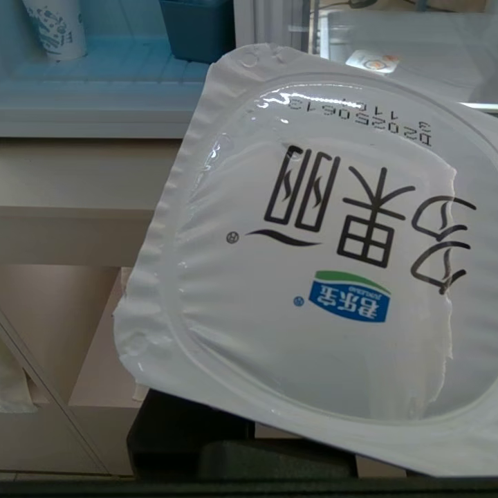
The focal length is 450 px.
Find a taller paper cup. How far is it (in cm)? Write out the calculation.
Pixel: (52, 25)
Edges: (37, 31), (81, 22)
Size in pixels = sqrt((81 - 37)^2 + (31 - 22)^2) = 45 px
True size: about 5.8 cm
Distance = focal length * true size / size in pixels = 450 * 5.8 / 45 = 58.0 cm
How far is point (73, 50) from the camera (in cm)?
59.9
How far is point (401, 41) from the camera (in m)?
0.779
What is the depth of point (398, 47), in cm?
77.3
